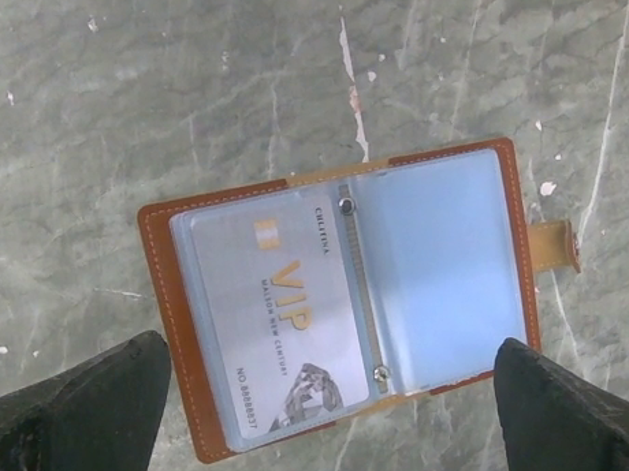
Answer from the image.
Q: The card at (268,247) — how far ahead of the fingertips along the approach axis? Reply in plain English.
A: 6.8cm more.
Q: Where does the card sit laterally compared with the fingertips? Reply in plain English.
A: Estimate: 2.7cm left.
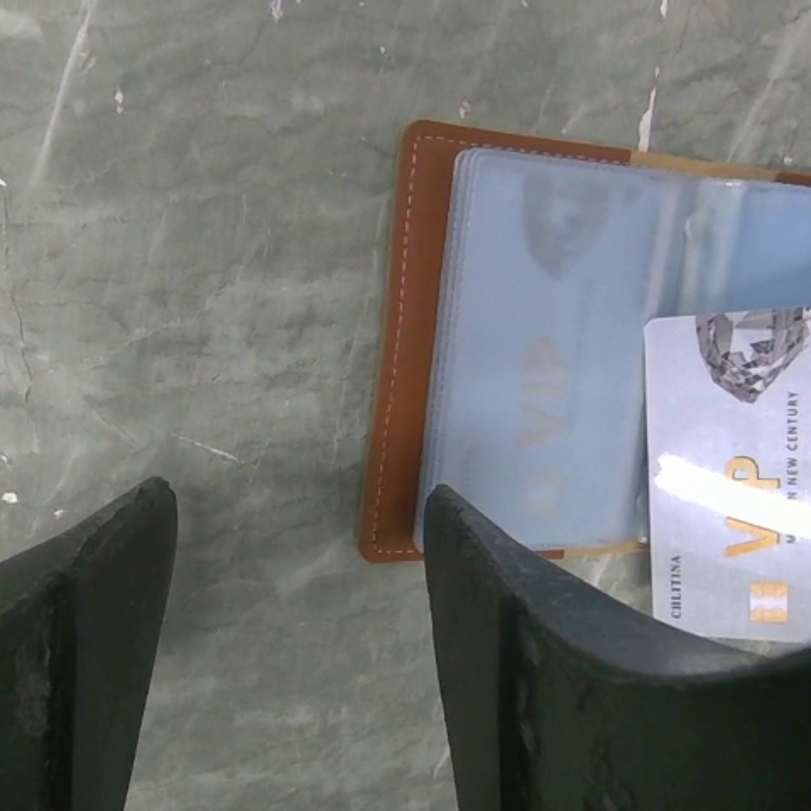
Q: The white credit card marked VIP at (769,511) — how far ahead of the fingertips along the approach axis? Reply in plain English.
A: 1.6cm more.
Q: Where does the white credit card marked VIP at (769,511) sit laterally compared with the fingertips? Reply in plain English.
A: Estimate: 11.7cm right.
